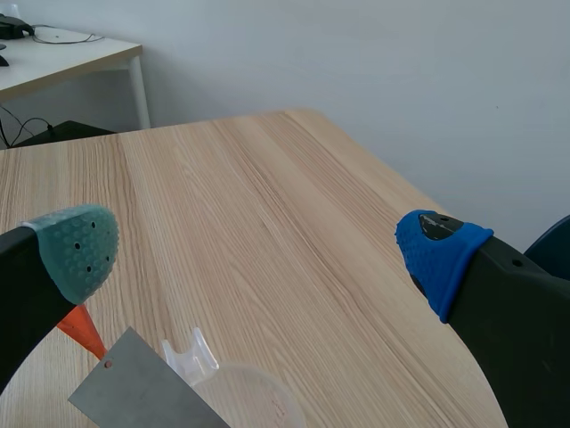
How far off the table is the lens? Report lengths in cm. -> 30.7 cm
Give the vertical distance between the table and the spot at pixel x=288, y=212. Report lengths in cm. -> 0.0 cm
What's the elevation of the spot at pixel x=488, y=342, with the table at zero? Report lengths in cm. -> 23.7 cm
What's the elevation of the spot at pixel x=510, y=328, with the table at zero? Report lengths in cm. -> 24.5 cm
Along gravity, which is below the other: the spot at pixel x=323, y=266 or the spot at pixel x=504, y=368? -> The spot at pixel x=323, y=266
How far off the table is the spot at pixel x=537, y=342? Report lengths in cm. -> 25.0 cm
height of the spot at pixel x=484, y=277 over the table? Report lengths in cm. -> 24.8 cm
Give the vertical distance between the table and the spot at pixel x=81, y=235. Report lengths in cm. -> 23.9 cm
